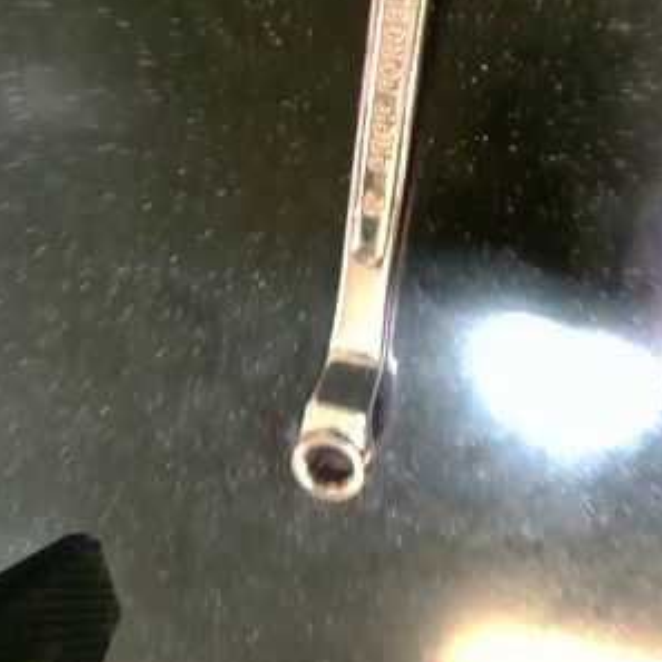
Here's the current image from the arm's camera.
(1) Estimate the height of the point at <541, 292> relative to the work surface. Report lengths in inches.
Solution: 0.0
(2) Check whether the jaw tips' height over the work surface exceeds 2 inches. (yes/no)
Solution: yes
